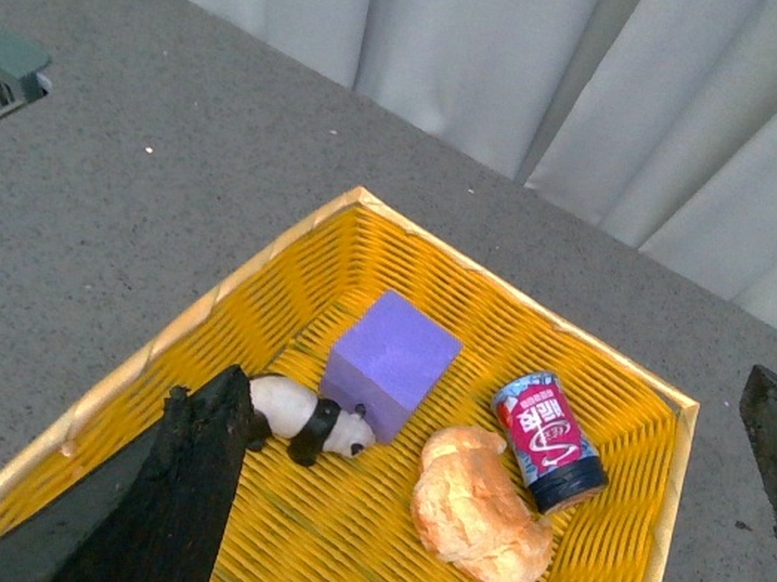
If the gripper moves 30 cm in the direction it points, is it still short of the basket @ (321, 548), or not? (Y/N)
N.

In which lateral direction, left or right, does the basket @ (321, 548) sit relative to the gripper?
Left.

